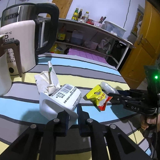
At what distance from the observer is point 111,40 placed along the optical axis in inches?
42.18

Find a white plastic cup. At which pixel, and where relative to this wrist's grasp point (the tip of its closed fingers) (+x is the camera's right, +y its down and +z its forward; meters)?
(61, 100), offset (-0.014, -0.017, -0.031)

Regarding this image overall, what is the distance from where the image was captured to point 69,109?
8.9 centimetres

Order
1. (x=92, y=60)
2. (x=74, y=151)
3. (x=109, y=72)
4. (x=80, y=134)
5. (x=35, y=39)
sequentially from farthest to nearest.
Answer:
(x=92, y=60)
(x=109, y=72)
(x=35, y=39)
(x=74, y=151)
(x=80, y=134)

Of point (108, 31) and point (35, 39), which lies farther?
point (108, 31)

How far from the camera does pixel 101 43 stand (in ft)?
3.183

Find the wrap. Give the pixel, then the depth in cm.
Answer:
(108, 88), 21.3 cm

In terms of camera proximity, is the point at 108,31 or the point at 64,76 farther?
the point at 108,31

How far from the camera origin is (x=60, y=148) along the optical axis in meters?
0.085

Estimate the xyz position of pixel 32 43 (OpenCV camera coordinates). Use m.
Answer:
(-0.135, -0.109, 0.168)

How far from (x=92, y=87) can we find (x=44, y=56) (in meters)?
0.227

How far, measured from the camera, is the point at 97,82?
250 mm

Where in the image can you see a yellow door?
(148, 49)

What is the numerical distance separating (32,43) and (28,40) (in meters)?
0.022

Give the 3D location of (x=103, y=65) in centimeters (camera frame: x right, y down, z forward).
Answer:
(11.9, -7.7, 36.7)

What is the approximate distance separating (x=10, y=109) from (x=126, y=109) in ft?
1.023

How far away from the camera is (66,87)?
126mm

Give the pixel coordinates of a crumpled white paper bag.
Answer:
[48,80]

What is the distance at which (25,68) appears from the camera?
0.183 metres

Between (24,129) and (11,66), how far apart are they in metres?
0.177

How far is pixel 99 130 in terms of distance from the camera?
0.195 feet
